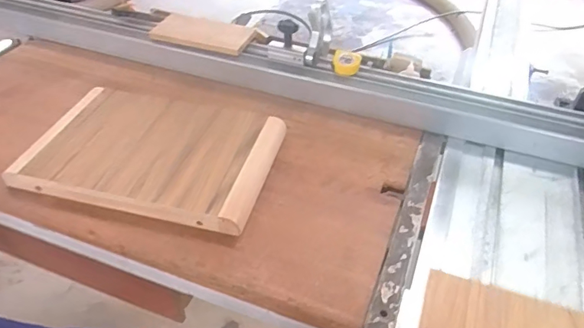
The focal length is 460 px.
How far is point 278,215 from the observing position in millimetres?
823

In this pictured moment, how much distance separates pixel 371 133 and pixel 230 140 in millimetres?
311

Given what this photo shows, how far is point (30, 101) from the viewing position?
1088mm

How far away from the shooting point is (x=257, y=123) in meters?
0.947

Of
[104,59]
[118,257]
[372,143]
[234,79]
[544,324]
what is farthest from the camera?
[104,59]

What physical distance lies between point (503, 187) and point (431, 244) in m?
0.223

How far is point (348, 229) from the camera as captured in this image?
79.7cm

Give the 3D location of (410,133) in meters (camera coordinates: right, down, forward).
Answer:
(0.263, -0.069, 1.017)

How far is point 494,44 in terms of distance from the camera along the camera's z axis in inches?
62.85

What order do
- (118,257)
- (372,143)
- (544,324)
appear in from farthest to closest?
(372,143) > (118,257) > (544,324)

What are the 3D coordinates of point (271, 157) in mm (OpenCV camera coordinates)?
(-39, -12, 900)

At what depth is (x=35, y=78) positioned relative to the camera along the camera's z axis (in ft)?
3.903

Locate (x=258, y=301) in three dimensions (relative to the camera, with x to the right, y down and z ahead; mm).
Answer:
(-52, 214, 716)

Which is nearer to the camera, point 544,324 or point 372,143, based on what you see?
point 544,324

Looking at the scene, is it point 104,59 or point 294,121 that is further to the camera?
point 104,59

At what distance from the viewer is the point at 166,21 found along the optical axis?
47.29 inches

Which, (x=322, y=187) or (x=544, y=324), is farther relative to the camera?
(x=322, y=187)

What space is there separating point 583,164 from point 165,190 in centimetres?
83.1

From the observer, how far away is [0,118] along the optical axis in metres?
1.048

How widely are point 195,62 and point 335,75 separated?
1.191 ft

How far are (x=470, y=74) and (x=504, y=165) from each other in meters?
0.813

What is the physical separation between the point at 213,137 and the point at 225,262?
0.277 metres

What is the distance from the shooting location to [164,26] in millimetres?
1195
